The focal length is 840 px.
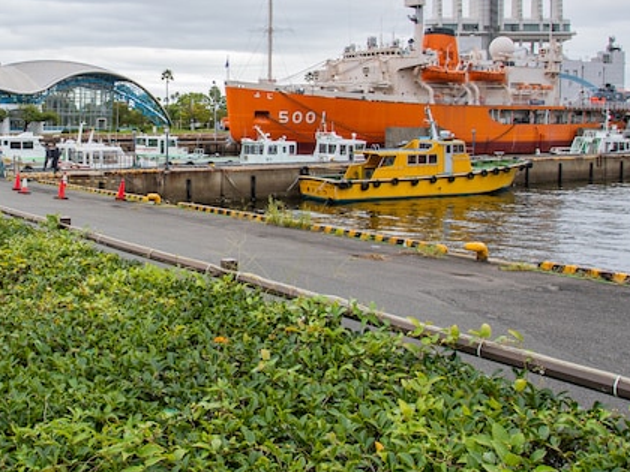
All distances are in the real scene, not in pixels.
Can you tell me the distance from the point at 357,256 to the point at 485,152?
50090 millimetres

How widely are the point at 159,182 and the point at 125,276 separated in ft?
94.8

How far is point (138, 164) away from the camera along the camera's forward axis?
127ft

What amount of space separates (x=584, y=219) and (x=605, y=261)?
11986mm

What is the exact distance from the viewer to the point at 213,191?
119 ft

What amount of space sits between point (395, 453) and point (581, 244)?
22.6 metres

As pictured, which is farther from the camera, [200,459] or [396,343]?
[396,343]

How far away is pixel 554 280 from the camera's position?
438 inches

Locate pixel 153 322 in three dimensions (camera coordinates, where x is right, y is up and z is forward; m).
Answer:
(-0.83, -0.45, 4.30)

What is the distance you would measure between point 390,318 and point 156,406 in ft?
6.47

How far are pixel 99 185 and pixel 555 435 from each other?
29.9 m

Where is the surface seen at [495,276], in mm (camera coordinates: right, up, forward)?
(2167, -504, 11269)

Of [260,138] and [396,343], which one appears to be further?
[260,138]

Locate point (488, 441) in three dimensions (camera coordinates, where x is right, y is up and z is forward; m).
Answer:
(0.52, -0.64, 2.81)

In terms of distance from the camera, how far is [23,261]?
19.2 ft

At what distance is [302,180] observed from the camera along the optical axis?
113 feet

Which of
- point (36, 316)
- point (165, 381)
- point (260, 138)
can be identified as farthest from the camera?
point (260, 138)

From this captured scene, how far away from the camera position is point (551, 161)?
54151 mm

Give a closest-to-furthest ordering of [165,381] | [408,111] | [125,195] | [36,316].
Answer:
[165,381]
[36,316]
[125,195]
[408,111]

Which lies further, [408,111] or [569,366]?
[408,111]

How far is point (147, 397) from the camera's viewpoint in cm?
336

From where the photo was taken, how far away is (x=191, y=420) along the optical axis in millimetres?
3011

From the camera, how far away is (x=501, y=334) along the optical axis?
778cm
